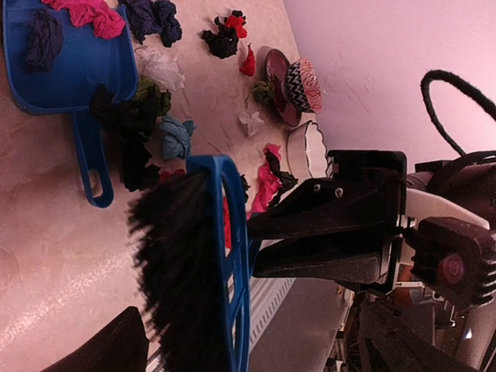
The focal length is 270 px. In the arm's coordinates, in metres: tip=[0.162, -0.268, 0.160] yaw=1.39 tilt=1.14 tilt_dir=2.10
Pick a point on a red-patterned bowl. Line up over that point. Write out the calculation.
Red-patterned bowl: pixel (302, 87)
Where the gripper would land: (78, 276)
Error right in the picture ≈ 0.321 m
Error up in the picture ≈ 0.285 m
Picture right, in the arm's axes = (cos(yaw), sin(yaw)) = (cos(1.39), sin(1.39)) = (0.180, 0.984)
Picture up, in the arm's axes = (-sin(yaw), cos(yaw)) = (-0.984, 0.180)
Move = error right × picture right + error up × picture up = 0.321 × (0.180, 0.984) + 0.285 × (-0.984, 0.180) = (-0.223, 0.367) m
Target = tip + move = (0.162, -0.268) + (-0.223, 0.367) = (-0.061, 0.099) m
Length of the move = √((-0.223)² + 0.367²) = 0.429 m
Lined up to begin with (within 0.02 m)? 0.429 ≥ 0.02, so no
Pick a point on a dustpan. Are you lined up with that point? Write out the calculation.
Dustpan: pixel (90, 61)
Where the gripper would land: (78, 276)
Error right in the picture ≈ -0.015 m (measured parallel to the ground, though from here the point appears right of the landing spot)
Error up in the picture ≈ 0.174 m
Picture right, in the arm's axes = (cos(yaw), sin(yaw)) = (cos(1.39), sin(1.39)) = (0.180, 0.984)
Picture up, in the arm's axes = (-sin(yaw), cos(yaw)) = (-0.984, 0.180)
Move = error right × picture right + error up × picture up = -0.015 × (0.180, 0.984) + 0.174 × (-0.984, 0.180) = (-0.174, 0.017) m
Target = tip + move = (0.162, -0.268) + (-0.174, 0.017) = (-0.012, -0.251) m
Length of the move = √((-0.174)² + 0.017²) = 0.175 m
Lined up (within 0.02 m)? 0.175 ≥ 0.02, so no
